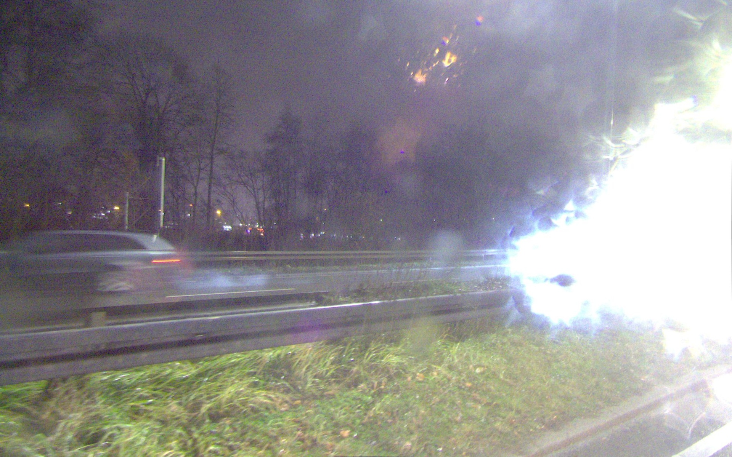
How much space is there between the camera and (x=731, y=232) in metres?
77.4

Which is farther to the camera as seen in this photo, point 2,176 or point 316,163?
point 316,163

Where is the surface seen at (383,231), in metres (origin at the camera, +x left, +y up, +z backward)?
(-0.93, -0.03, -23.35)

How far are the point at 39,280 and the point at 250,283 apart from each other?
175 inches

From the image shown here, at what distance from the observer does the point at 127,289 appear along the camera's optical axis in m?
8.81

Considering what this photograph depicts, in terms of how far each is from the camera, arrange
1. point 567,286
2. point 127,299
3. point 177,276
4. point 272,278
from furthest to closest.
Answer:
point 272,278
point 177,276
point 127,299
point 567,286

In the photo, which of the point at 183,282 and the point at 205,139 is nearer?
the point at 183,282

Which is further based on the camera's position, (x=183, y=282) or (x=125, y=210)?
(x=125, y=210)

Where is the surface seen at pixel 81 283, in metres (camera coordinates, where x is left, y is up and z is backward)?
(6.34, -1.10, -8.29)

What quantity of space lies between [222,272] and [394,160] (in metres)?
39.5

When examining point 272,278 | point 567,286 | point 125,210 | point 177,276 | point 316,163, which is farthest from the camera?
point 316,163

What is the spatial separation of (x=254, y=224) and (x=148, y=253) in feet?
28.5

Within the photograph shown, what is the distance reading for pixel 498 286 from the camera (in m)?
4.46

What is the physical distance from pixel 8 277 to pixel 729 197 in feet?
216

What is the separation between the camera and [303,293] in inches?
333

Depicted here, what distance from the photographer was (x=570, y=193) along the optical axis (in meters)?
36.9

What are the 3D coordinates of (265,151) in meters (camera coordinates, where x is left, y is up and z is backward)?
(11.34, 8.40, -41.04)

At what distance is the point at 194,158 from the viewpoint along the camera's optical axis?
35.8m

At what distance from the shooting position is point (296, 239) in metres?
18.0

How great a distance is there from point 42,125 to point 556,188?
40596mm

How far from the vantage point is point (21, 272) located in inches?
304

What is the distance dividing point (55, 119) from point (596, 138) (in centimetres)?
2353

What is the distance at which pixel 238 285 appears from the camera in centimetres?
995
